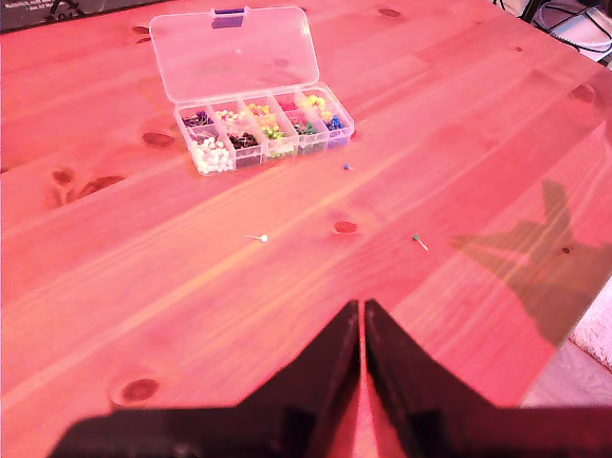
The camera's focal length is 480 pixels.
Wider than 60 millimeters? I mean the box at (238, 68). yes
